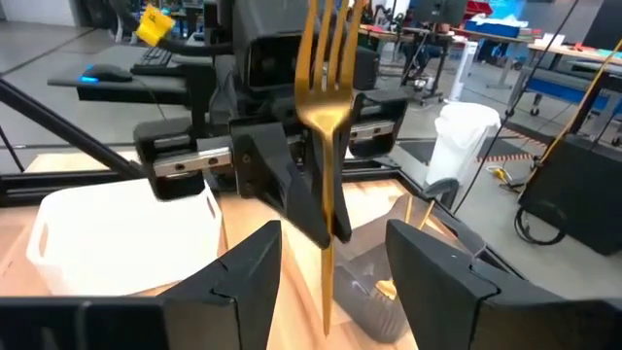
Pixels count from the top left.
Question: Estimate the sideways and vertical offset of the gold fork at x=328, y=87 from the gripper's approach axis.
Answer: 0.1 cm to the left and 4.3 cm up

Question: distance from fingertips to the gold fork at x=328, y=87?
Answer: 7.3 cm

